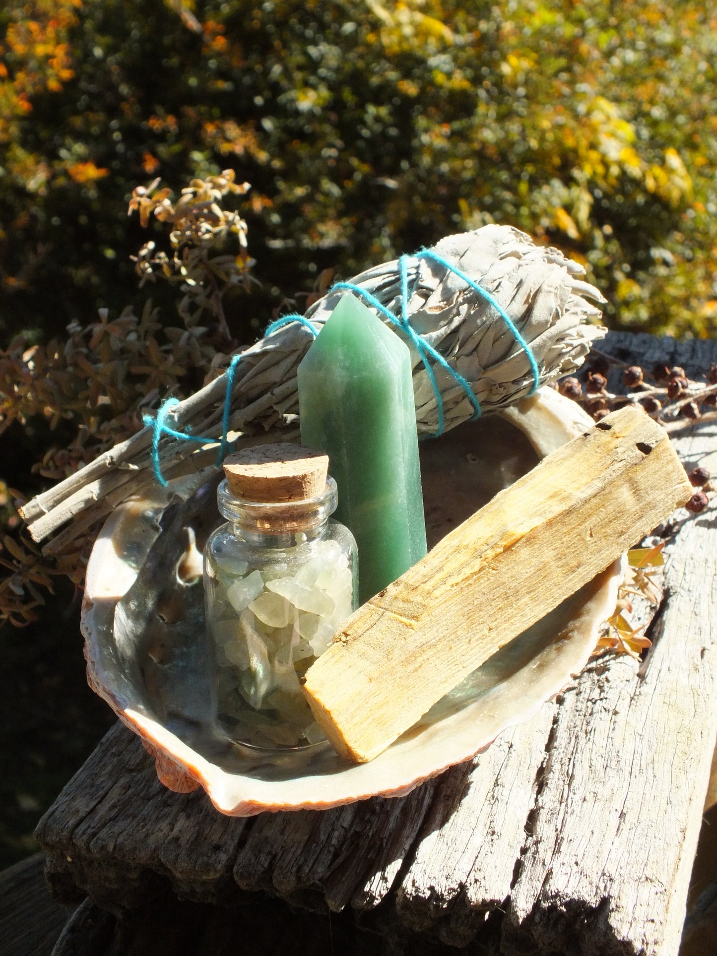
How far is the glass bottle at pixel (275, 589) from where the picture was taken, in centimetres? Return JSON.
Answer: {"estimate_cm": 23.4}
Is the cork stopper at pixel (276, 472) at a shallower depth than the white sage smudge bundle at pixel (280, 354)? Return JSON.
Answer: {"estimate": true}
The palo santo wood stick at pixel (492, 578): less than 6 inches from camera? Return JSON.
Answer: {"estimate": false}
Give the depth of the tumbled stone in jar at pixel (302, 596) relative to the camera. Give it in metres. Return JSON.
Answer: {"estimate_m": 0.236}
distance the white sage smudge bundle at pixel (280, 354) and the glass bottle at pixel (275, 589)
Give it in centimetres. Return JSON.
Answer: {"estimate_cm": 5.8}
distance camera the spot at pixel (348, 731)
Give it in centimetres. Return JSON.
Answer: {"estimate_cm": 22.7}
